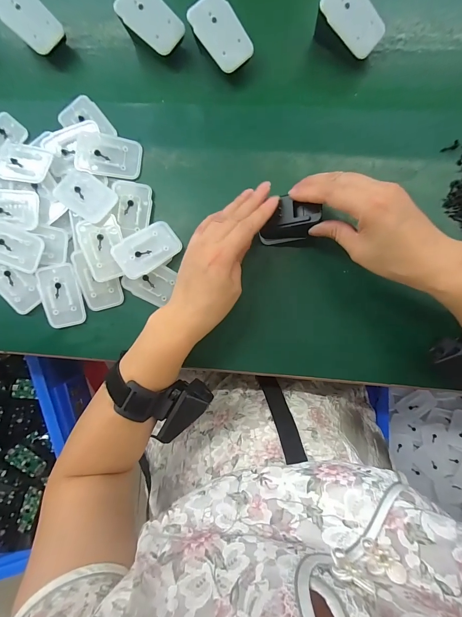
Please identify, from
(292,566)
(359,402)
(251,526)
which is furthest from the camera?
(359,402)

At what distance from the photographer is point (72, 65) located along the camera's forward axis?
34.9cm

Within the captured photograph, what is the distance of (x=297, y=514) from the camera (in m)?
0.225

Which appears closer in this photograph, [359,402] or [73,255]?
[73,255]

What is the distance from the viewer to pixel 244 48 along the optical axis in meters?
0.312

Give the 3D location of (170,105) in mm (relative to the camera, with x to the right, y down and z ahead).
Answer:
(-69, -230, 336)

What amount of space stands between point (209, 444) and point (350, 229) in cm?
28.2

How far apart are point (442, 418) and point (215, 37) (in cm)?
69.2

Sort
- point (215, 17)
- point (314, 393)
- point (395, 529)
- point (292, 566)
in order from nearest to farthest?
point (292, 566) < point (395, 529) < point (215, 17) < point (314, 393)

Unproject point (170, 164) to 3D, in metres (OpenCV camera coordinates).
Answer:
(-0.068, -0.161, 0.332)

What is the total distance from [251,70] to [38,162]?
259mm

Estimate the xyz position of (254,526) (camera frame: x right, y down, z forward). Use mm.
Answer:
(17, 162, 221)

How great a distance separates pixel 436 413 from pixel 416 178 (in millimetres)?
463

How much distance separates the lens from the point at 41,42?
321 mm

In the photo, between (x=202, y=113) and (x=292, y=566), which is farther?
(x=202, y=113)

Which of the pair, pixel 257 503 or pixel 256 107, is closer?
pixel 257 503

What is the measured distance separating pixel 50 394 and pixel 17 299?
0.663 ft

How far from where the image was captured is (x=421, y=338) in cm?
28.9

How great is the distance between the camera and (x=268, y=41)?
34.5cm

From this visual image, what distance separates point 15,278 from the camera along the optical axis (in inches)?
12.92

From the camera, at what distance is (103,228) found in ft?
1.047

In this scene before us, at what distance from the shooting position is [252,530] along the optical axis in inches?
8.61

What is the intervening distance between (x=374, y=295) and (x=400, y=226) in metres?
0.103
